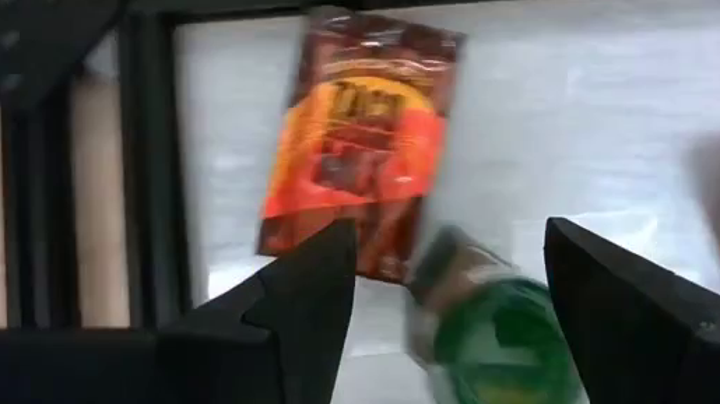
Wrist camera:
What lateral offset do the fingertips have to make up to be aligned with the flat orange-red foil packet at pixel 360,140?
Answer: left by 3.6 cm
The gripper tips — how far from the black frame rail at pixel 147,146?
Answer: 17.4 cm
